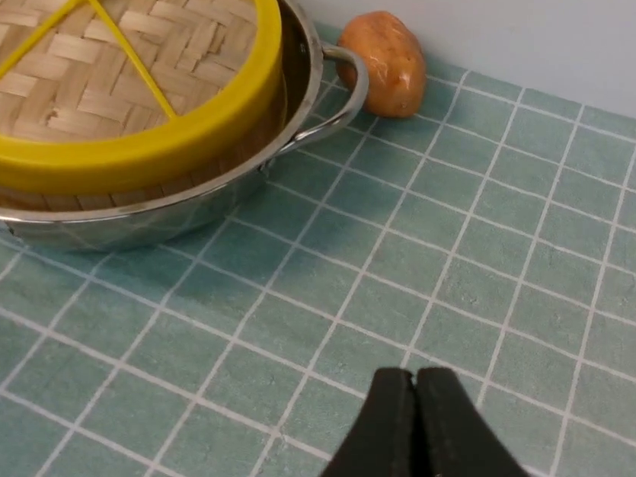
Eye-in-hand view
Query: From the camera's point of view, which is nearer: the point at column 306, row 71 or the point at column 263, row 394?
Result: the point at column 263, row 394
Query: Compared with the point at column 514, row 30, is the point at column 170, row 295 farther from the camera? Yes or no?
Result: no
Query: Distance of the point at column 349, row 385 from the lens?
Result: 391 millimetres
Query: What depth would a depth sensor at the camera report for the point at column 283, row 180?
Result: 484 millimetres
